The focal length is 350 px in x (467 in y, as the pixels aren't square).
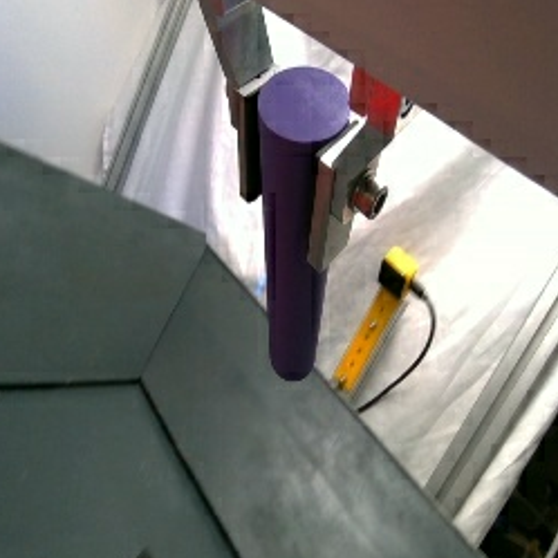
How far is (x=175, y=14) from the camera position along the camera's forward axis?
0.904 meters

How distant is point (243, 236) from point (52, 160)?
57.6 cm

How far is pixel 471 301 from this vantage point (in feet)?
1.695

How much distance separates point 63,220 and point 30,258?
57 mm

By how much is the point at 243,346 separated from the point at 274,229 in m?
0.413

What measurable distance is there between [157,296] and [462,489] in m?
0.475

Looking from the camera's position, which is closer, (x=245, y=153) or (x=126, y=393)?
(x=245, y=153)

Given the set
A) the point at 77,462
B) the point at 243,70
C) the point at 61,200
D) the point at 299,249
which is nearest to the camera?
the point at 243,70

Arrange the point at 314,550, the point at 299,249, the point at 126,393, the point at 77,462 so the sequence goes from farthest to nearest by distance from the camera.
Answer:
the point at 126,393, the point at 314,550, the point at 77,462, the point at 299,249

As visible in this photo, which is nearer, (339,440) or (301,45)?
(339,440)

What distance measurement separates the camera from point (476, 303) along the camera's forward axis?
51.3 cm

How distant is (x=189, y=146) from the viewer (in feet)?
2.845

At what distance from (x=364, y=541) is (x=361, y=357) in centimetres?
20.1

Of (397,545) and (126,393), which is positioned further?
(126,393)

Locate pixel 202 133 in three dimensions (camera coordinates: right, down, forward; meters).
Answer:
(-0.183, -0.261, 0.835)

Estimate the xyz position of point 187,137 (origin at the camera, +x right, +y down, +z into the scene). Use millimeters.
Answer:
(-230, -265, 873)

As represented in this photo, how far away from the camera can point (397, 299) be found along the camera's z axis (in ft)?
1.707

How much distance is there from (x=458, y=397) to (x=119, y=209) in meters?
0.535

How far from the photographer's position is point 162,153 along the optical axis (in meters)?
0.911

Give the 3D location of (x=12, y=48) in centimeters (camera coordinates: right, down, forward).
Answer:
(-58.9, -38.3, 75.6)

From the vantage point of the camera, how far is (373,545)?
398mm

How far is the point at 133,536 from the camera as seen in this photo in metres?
0.340

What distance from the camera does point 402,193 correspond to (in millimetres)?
568
